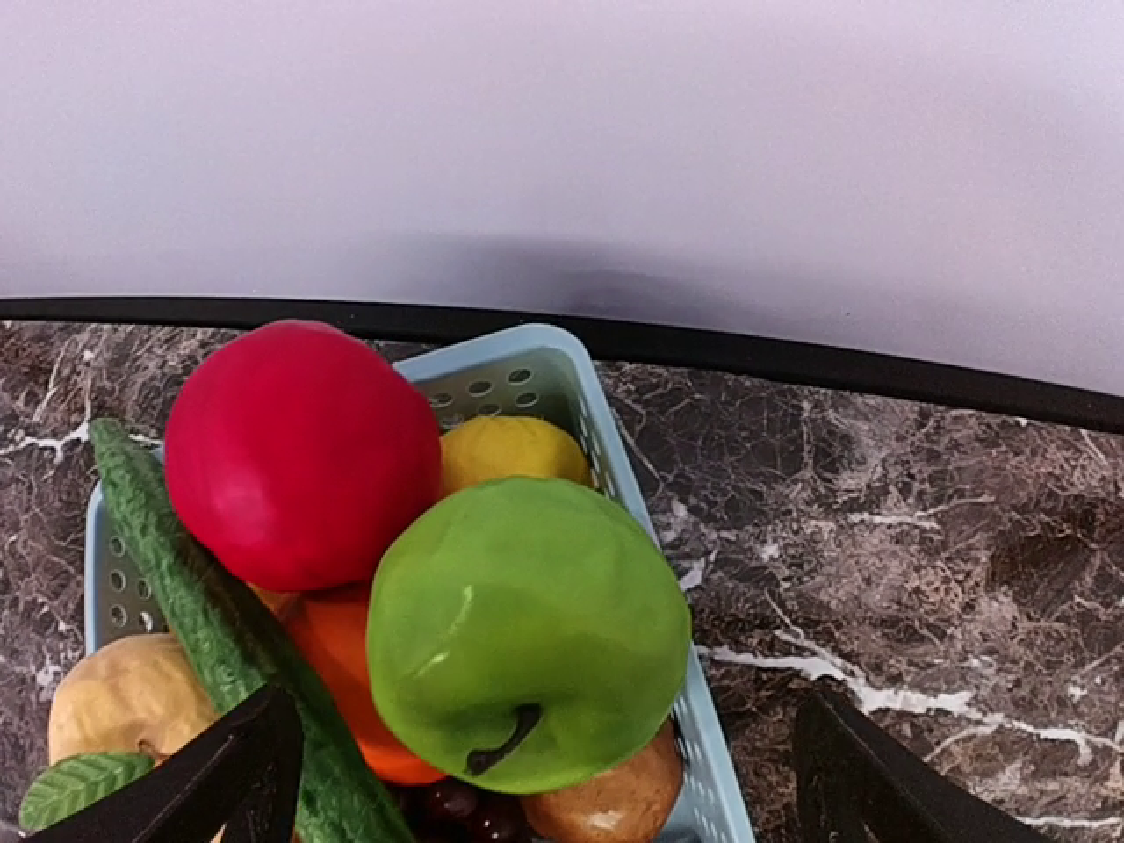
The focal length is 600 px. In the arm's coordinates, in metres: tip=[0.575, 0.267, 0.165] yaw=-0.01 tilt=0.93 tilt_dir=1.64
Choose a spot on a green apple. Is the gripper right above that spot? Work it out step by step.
Green apple: at (529, 624)
Spot straight below the gripper: (561, 724)
Error right in the picture ≈ -0.004 m
Error up in the picture ≈ 0.020 m
Picture right, in the arm's axes = (cos(yaw), sin(yaw)) = (cos(-0.01), sin(-0.01)) = (1.000, -0.010)
Picture up, in the arm's axes = (-sin(yaw), cos(yaw)) = (0.010, 1.000)
Move = error right × picture right + error up × picture up = -0.004 × (1.000, -0.010) + 0.020 × (0.010, 1.000) = (-0.004, 0.020) m
Target = tip + move = (0.575, 0.267) + (-0.004, 0.020) = (0.571, 0.287) m
Distance to move = √((-0.004)² + 0.020²) = 0.02040 m
Lined up (within 0.02 m)? 0.02040 ≥ 0.02, so no
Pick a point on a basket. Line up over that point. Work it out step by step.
Basket: at (529, 369)
Spot straight below the gripper: (561, 724)
Error right in the picture ≈ -0.014 m
Error up in the picture ≈ 0.116 m
Picture right, in the arm's axes = (cos(yaw), sin(yaw)) = (cos(-0.01), sin(-0.01)) = (1.000, -0.010)
Picture up, in the arm's axes = (-sin(yaw), cos(yaw)) = (0.010, 1.000)
Move = error right × picture right + error up × picture up = -0.014 × (1.000, -0.010) + 0.116 × (0.010, 1.000) = (-0.013, 0.116) m
Target = tip + move = (0.575, 0.267) + (-0.013, 0.116) = (0.562, 0.383) m
Distance to move = √((-0.013)² + 0.116²) = 0.117 m
Lined up before moving (within 0.02 m)? 0.117 ≥ 0.02, so no
